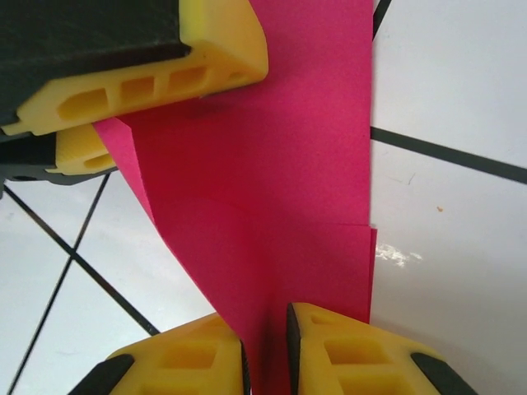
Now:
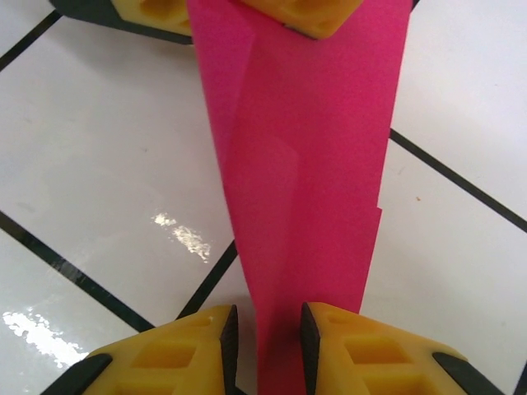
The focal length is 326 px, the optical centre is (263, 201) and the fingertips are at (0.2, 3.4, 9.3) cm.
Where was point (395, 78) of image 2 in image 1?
[365, 72]
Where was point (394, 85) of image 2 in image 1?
[363, 81]
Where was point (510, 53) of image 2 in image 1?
out of view
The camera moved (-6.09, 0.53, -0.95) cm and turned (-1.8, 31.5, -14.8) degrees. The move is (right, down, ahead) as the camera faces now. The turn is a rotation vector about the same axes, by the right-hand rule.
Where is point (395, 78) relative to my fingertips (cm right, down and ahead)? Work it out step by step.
In image 1: (365, 72)
Lens distortion: small
With the camera's turn undone = (365, 72) rotated by (1.8, -31.5, 14.8) degrees = (214, 72)
Shift in x = 214 - 395 = -181 px
Pixels from centre = 214 - 263 = -49 px
Depth = (focal length * move right - pixels from centre * move ahead) / shift = (326 * (-6.09) - (-49) * (-0.95)) / (-181) = (-1985.34 - 46.55) / (-181) = -2031.89 / (-181) = 11.2 cm
Right of the camera = (x - centre x) * depth / focal length = (395 - 263) * 11.2 / 326 = 4.5 cm
Down from the camera = (y - centre y) * depth / focal length = (78 - 201) * 11.2 / 326 = -4.2 cm
From the fingertips = (right, down, depth) - fingertips = (4.5, -4.2, 11.2) - (0.2, 3.4, 9.3) = (4.3, -7.6, 1.9) cm
Is that point where the fingertips would close? no
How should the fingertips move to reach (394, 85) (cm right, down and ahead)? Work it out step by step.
In image 1: (363, 81)
Lens distortion: small
With the camera's turn undone = (363, 81) rotated by (1.8, -31.5, 14.8) degrees = (210, 80)
Shift in x = 210 - 394 = -184 px
Pixels from centre = 210 - 263 = -53 px
Depth = (focal length * move right - pixels from centre * move ahead) / shift = (326 * (-6.09) - (-53) * (-0.95)) / (-184) = (-1985.34 - 50.35) / (-184) = -2035.69 / (-184) = 11.1 cm
Right of the camera = (x - centre x) * depth / focal length = (394 - 263) * 11.1 / 326 = 4.5 cm
Down from the camera = (y - centre y) * depth / focal length = (85 - 201) * 11.1 / 326 = -3.9 cm
From the fingertips = (right, down, depth) - fingertips = (4.5, -3.9, 11.1) - (0.2, 3.4, 9.3) = (4.3, -7.3, 1.8) cm
Is that point where the fingertips would close? no
